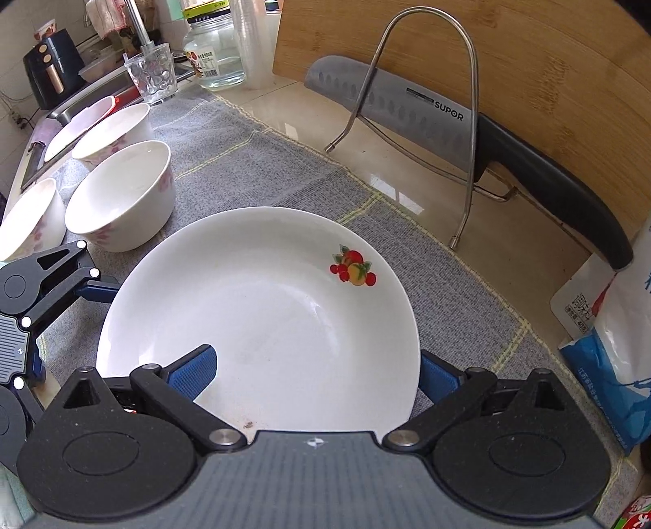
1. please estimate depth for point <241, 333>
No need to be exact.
around 18 cm
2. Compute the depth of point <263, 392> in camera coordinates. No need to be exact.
around 16 cm
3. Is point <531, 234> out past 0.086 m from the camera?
yep
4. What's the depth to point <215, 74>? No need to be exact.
around 37 cm
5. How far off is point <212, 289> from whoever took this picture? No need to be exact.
around 19 cm
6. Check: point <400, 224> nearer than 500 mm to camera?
yep
